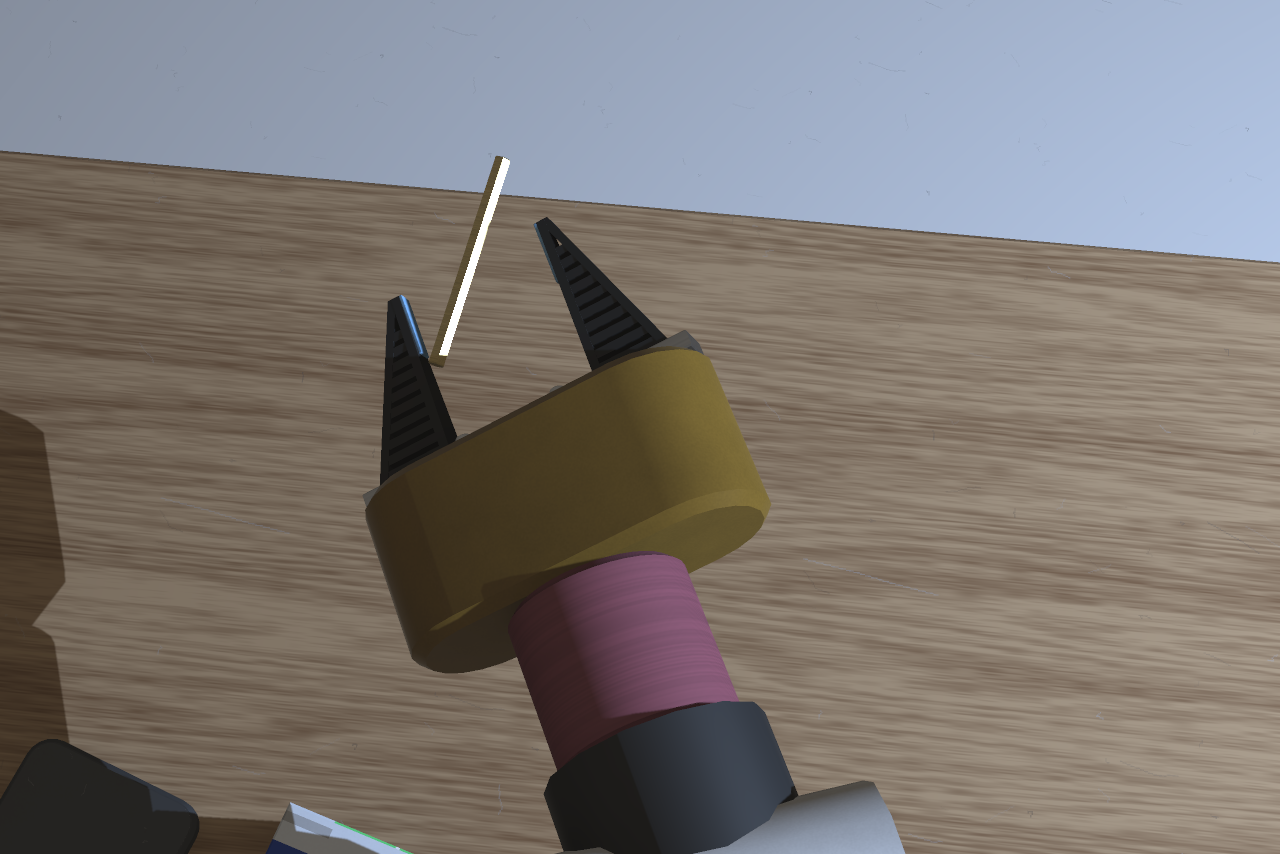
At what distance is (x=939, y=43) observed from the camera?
5.575ft

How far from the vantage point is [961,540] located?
2.687 ft

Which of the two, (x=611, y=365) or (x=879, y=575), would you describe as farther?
(x=879, y=575)

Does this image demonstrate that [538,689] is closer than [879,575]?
Yes

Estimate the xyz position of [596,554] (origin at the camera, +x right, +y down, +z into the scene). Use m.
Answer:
(-0.013, 0.038, 0.635)

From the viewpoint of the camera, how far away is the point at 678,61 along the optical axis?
169.5 centimetres

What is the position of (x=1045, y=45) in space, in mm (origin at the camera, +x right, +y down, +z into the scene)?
(325, -306, 1697)

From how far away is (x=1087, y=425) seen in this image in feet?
2.74

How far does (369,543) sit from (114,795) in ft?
0.44

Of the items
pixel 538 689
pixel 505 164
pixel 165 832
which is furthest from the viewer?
pixel 165 832

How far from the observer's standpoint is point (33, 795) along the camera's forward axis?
0.78m

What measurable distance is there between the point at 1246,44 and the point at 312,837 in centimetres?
121.5

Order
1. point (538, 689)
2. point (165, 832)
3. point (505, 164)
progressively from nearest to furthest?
point (538, 689), point (505, 164), point (165, 832)

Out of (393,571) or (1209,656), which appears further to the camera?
(1209,656)

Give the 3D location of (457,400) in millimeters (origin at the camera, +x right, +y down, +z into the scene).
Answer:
(-73, -11, 842)

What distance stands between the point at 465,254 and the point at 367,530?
0.16m

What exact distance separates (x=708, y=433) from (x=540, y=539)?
0.197ft

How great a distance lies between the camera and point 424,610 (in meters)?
0.65

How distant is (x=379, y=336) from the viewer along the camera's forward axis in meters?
0.85

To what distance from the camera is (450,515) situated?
0.65m

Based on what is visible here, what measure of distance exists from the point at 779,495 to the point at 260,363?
8.43 inches

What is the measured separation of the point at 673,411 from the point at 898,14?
1135 mm

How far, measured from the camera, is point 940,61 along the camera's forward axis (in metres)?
1.69
